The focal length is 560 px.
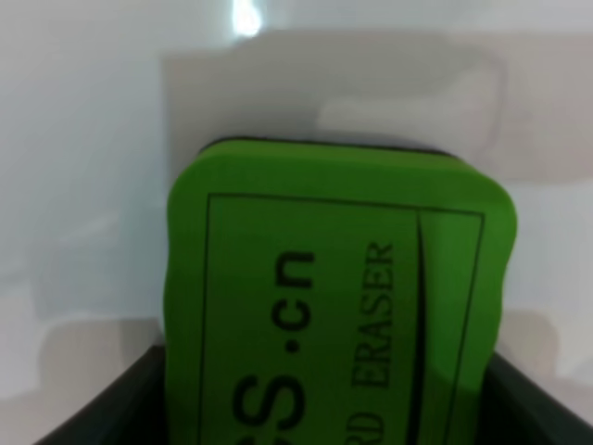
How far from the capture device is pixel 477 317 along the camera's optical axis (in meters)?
0.090

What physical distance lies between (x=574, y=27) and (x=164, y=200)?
0.247ft

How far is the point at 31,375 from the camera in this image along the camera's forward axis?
4.28 inches

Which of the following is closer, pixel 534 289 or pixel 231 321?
pixel 231 321

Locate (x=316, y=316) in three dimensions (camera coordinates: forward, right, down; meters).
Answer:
(0.089, 0.003, 0.015)

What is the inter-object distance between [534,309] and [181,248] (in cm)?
7.1

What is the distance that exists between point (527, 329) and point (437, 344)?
0.033 m

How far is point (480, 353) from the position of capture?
3.60 inches

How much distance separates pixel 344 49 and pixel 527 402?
62 millimetres

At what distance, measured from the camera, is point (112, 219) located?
98 mm

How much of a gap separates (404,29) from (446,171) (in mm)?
25

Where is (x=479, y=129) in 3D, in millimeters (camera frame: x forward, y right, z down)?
(98, 32, -16)

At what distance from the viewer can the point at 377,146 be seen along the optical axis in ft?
0.324

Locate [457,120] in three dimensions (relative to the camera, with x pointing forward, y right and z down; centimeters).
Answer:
(9.7, 2.8, -1.7)

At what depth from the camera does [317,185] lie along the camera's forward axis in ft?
0.274

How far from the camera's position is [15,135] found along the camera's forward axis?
3.64 inches

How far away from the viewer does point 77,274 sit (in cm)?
10.2

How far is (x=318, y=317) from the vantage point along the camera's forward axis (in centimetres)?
8.9

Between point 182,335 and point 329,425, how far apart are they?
0.029 meters

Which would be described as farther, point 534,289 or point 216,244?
point 534,289
